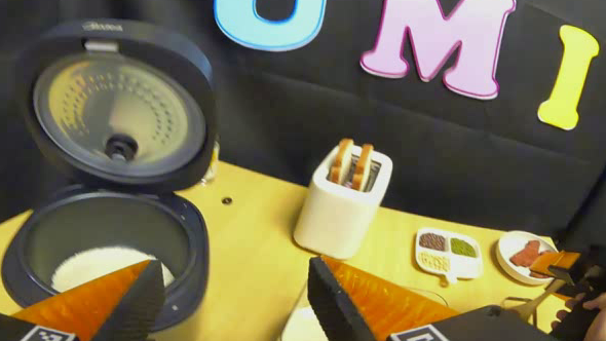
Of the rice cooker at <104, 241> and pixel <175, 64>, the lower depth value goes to pixel <175, 64>.
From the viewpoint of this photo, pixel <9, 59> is 57.6 cm away.
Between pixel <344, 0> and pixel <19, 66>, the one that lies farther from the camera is pixel <344, 0>.
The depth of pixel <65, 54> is 22.1 cm.
